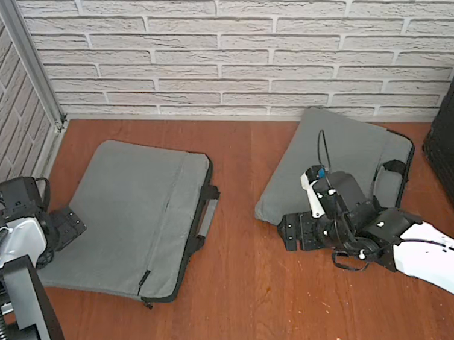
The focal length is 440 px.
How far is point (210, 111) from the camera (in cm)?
125.8
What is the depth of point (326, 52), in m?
1.11
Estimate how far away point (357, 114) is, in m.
1.26
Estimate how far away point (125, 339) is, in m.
0.85
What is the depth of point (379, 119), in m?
1.26
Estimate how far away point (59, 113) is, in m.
1.24
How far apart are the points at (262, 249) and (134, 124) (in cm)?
52.4
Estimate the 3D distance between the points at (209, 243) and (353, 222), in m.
0.42
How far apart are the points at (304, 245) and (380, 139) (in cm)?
51.6
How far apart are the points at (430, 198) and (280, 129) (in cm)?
42.4
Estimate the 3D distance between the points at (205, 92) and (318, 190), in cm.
63.3
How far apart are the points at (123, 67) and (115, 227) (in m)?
0.44
